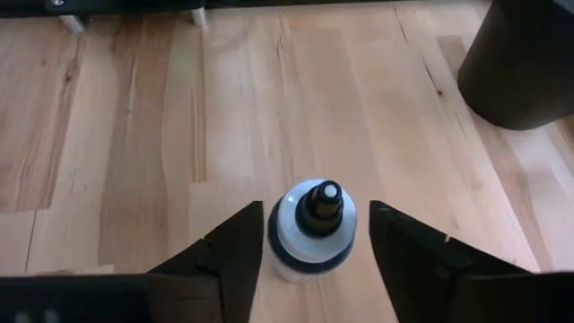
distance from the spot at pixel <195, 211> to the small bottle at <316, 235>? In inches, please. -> 4.8 inches
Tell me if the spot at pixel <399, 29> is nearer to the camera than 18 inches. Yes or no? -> yes
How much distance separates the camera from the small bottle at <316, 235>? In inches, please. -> 3.6 inches
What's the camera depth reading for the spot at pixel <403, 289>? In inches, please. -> 3.2 inches
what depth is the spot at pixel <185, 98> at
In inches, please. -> 9.0 inches
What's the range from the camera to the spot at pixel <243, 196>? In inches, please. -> 7.7 inches
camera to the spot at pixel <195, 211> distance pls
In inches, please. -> 7.5 inches
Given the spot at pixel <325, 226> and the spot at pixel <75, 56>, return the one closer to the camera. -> the spot at pixel <325, 226>
